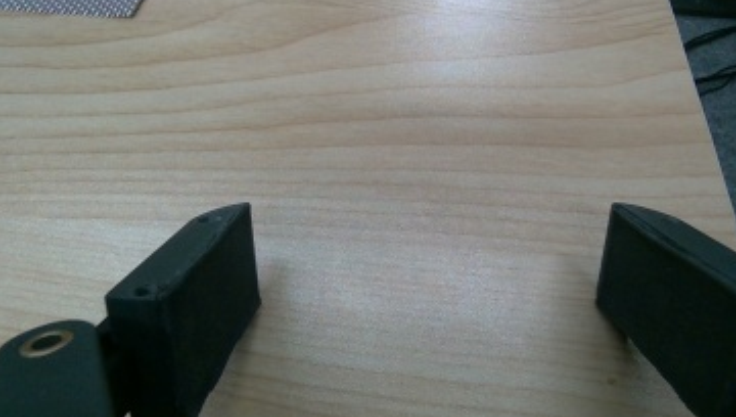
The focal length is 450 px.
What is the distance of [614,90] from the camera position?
0.128 meters

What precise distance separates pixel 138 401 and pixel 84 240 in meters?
0.065

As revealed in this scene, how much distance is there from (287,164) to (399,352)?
0.188 ft

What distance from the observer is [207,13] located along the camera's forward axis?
0.150 metres

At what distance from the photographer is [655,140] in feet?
0.393

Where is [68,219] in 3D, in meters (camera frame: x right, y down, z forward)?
(-0.076, 0.003, 0.117)

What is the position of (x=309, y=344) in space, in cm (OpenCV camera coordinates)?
(-1.3, 3.0, 9.9)

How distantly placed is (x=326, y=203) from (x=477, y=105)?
0.174 feet

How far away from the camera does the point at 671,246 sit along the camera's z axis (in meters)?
0.068

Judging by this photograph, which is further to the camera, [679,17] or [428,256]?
[679,17]

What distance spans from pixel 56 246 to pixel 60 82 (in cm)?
5.6

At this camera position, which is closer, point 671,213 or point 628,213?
point 628,213

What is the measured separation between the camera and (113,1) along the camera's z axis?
15.5 centimetres

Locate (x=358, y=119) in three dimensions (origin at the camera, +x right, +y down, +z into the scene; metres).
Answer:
(-0.002, -0.026, 0.127)

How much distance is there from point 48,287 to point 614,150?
14.8cm

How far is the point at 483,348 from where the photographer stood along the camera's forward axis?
3.81 inches

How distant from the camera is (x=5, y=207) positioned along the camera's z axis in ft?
0.391

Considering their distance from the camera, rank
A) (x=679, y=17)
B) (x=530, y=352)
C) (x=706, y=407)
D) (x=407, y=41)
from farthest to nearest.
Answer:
(x=679, y=17) > (x=407, y=41) > (x=530, y=352) > (x=706, y=407)

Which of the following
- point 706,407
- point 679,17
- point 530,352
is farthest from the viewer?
point 679,17

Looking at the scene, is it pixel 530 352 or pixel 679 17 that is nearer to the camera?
pixel 530 352

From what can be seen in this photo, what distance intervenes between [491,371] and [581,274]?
32mm

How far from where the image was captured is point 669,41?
0.448ft

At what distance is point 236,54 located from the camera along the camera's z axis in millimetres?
141
